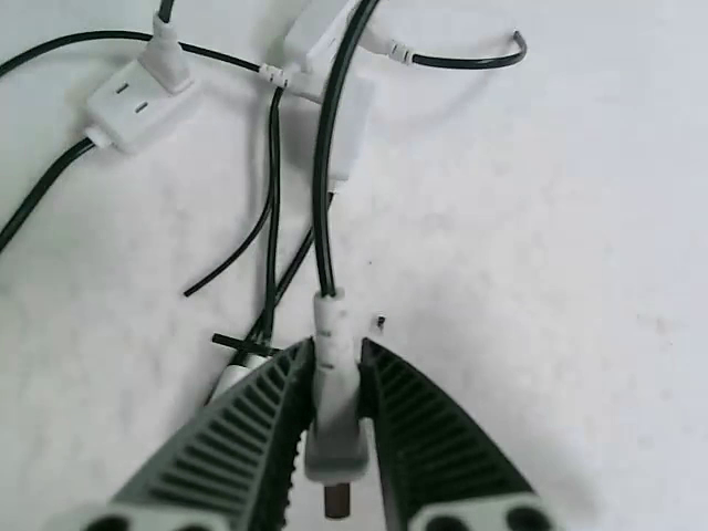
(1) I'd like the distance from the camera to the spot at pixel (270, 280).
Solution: 261 mm.
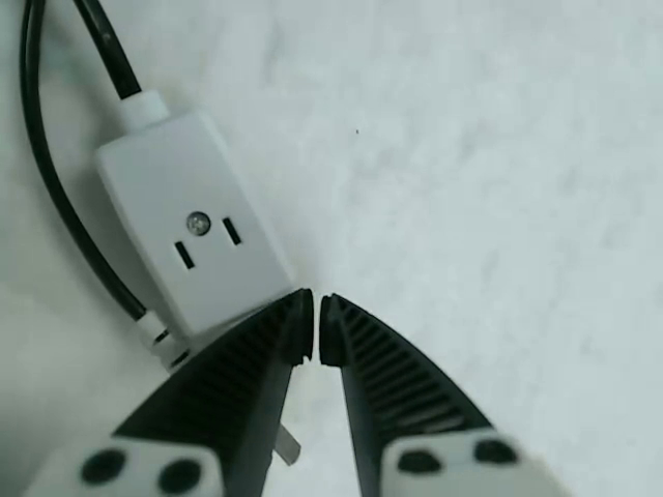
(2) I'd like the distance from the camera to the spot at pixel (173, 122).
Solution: 110 mm.
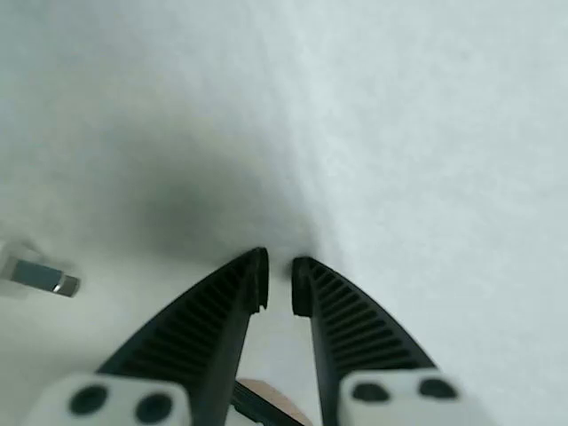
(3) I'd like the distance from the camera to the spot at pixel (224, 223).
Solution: 114 mm.
